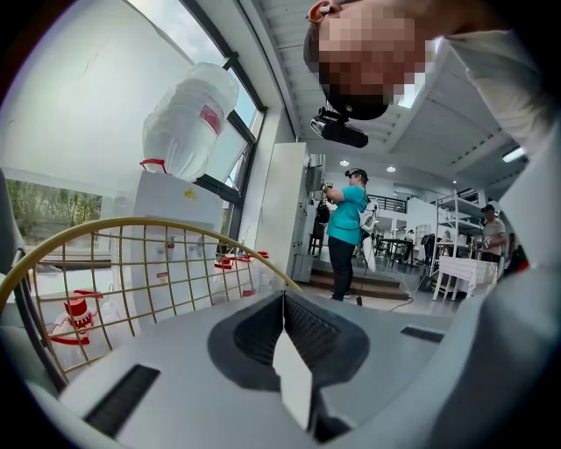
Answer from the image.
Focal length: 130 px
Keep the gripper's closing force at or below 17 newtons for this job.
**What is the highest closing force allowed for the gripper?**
The highest closing force allowed is 17 newtons.

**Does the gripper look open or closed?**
It's hard to tell.

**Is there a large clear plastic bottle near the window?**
Yes, there is.

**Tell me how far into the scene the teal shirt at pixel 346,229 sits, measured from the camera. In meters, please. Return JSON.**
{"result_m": 1.30}

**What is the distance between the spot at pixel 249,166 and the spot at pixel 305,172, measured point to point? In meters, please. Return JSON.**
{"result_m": 0.70}

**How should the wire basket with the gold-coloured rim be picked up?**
Grip it gently by the rim.

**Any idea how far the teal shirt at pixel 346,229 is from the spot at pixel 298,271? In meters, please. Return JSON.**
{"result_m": 0.94}

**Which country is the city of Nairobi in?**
Nairobi is in Kenya.

